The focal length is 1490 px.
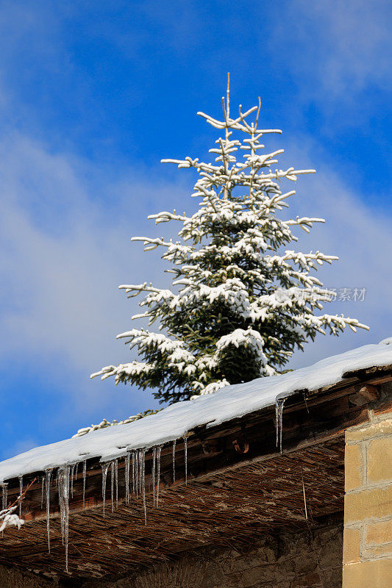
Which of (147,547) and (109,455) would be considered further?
(147,547)

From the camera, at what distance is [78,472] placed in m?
8.29

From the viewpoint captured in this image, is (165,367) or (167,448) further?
(165,367)

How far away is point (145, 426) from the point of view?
8.85m

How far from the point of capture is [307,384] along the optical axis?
6.93 meters

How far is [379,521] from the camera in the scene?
6.46 meters

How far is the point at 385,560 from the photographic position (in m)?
6.27

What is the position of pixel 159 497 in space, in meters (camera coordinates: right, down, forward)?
(-0.21, 1.17, 8.55)

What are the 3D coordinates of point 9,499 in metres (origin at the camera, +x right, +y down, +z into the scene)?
(-1.13, 1.24, 9.02)

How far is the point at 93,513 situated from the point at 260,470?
4.73ft

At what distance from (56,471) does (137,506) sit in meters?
0.58

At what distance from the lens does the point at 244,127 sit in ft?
77.7

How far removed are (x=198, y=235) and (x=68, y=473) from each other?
616 inches

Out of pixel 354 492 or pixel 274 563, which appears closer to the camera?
pixel 354 492

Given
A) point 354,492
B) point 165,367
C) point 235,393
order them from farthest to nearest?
1. point 165,367
2. point 235,393
3. point 354,492

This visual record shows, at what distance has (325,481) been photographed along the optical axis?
8523 mm

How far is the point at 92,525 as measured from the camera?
9.48 m

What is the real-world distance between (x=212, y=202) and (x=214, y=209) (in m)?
0.18

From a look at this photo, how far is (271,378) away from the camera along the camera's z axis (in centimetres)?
1068

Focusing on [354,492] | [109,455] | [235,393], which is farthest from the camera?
[235,393]

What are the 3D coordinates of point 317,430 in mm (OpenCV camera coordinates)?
(583, 655, 7152)

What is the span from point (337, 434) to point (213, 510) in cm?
237

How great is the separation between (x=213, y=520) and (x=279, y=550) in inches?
29.5
